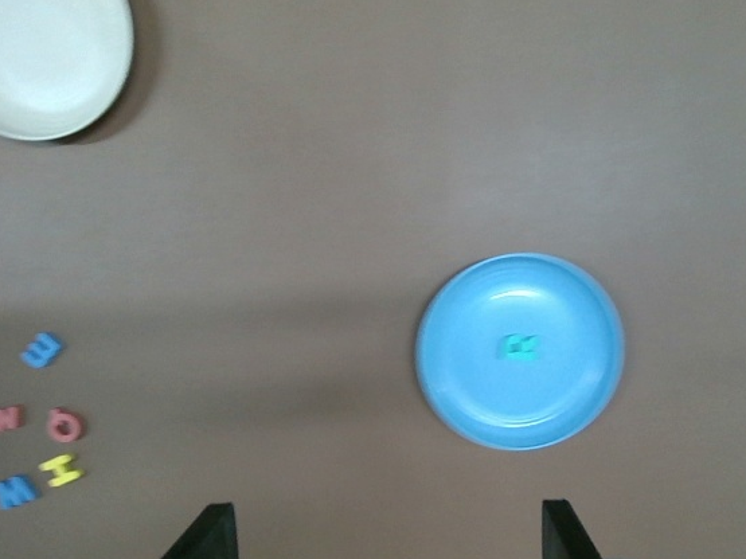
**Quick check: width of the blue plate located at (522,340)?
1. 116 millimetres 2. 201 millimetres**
2

